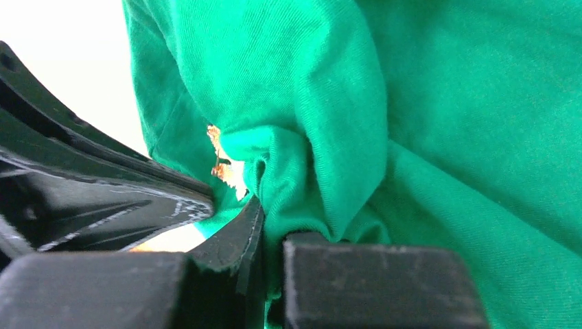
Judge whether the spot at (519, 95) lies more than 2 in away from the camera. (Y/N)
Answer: Y
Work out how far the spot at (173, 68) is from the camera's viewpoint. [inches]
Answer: About 7.0 in
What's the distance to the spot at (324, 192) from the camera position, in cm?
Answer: About 9.7 cm
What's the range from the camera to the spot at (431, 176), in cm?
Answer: About 10.3 cm
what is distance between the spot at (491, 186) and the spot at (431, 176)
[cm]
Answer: About 1.9 cm
